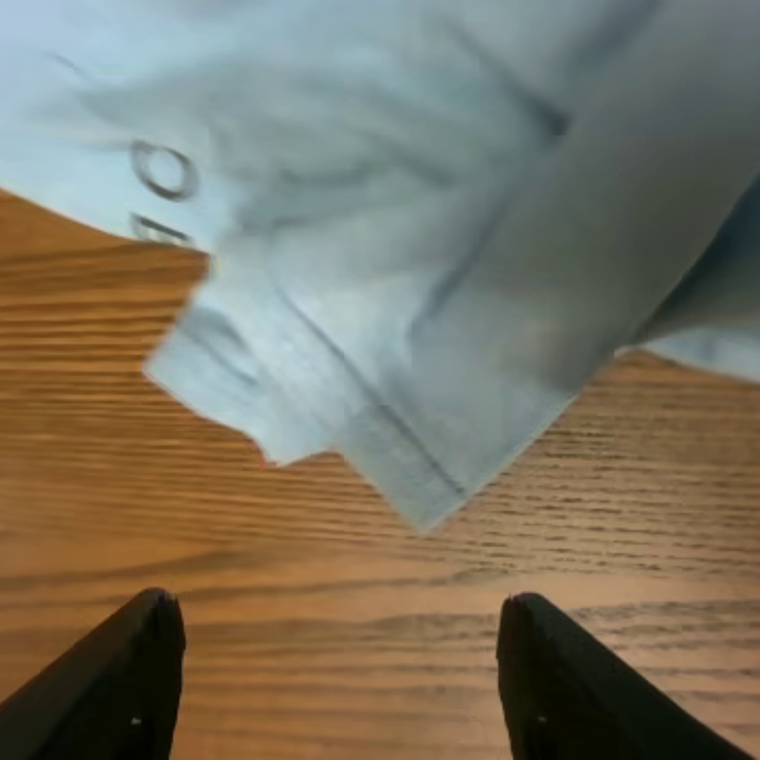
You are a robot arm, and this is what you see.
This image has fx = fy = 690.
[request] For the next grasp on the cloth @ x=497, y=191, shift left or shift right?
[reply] Right
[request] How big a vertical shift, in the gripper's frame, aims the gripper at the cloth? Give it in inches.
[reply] Up: 1.8 inches
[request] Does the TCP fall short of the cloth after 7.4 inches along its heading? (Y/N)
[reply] N
